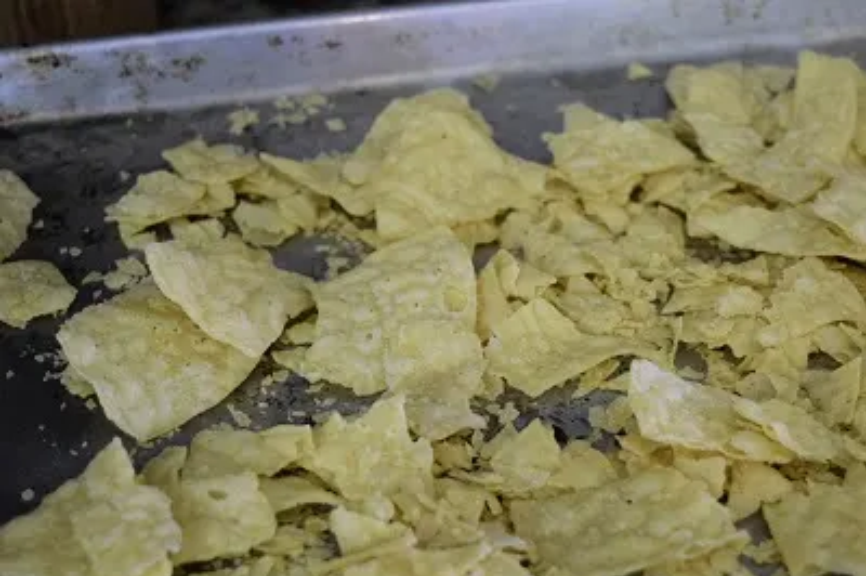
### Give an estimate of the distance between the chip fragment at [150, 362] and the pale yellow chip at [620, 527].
Around 127 mm.

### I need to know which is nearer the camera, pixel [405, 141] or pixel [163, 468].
Pixel [163, 468] is closer.

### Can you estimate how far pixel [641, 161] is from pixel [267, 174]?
103 mm

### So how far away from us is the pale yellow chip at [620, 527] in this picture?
503 mm.

